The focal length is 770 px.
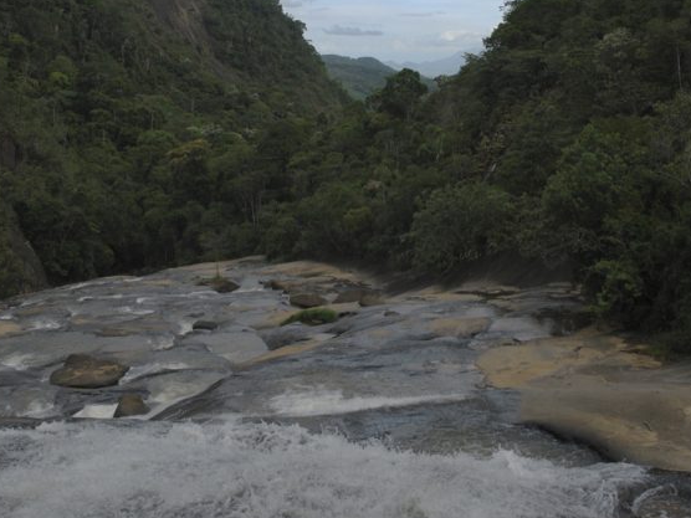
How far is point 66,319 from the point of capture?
94.3ft

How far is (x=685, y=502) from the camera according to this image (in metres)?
8.44

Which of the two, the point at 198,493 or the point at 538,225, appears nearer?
the point at 198,493

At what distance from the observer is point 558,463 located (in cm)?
983

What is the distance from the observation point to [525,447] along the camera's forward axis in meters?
10.4

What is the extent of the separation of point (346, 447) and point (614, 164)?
12582 millimetres

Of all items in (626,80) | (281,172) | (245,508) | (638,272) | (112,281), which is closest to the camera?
(245,508)

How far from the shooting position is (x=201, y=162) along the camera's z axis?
6580cm

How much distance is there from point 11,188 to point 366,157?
2560 centimetres

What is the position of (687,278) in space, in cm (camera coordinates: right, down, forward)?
(753, 42, 1688)

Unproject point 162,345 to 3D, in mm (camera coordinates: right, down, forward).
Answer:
(-5255, 2458, 22550)

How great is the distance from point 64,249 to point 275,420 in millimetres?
49194

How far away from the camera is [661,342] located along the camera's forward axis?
54.1ft

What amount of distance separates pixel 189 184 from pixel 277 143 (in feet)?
29.5

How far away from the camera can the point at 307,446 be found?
10.4 metres

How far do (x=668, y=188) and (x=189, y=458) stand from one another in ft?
46.1

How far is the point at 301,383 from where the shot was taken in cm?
1530

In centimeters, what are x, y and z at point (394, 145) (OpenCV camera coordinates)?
(354, -818, 5494)

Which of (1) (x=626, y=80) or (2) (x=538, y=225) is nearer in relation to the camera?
(2) (x=538, y=225)

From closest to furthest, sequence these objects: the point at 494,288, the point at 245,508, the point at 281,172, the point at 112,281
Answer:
the point at 245,508 < the point at 494,288 < the point at 112,281 < the point at 281,172

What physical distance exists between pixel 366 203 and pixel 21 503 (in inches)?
1493

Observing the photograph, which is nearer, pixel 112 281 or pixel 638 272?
pixel 638 272

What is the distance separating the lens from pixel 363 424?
1192cm
